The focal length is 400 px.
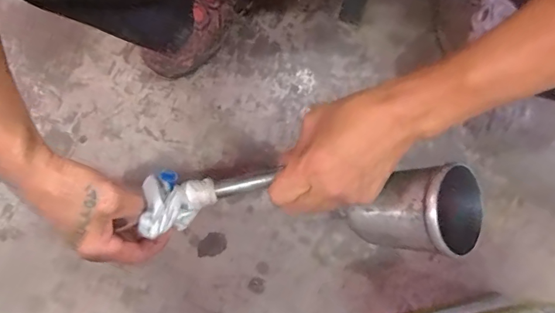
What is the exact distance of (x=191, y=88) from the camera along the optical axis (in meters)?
0.58

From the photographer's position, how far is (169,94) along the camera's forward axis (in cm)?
58.1

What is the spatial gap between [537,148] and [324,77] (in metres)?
0.32

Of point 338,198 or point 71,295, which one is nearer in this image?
point 338,198

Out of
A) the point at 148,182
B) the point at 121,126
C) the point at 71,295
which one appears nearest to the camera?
the point at 148,182

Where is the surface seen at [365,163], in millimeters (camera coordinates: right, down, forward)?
(71, 6, 327)

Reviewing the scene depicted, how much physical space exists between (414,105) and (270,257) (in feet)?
0.98

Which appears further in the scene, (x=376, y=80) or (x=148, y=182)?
(x=376, y=80)

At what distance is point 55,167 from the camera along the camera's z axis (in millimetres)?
312

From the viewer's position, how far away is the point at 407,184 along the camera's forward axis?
0.35m

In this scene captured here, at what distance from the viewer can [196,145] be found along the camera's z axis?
565mm

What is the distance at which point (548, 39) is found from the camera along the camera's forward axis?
284 millimetres

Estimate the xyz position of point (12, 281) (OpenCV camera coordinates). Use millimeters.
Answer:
(-349, 163, 497)

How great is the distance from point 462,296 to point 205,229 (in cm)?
35.1

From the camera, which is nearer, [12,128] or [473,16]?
[12,128]

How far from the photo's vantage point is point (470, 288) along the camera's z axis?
525 mm

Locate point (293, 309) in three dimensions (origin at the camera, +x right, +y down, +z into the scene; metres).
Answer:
(0.020, 0.201, 0.512)

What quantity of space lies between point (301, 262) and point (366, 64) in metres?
0.31

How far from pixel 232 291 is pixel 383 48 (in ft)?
1.36

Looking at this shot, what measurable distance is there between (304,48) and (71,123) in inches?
14.14

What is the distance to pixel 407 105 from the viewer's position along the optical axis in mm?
317

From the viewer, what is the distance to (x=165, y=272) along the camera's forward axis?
0.52 m

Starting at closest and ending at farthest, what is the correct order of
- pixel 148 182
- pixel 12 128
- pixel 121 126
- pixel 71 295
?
1. pixel 12 128
2. pixel 148 182
3. pixel 71 295
4. pixel 121 126
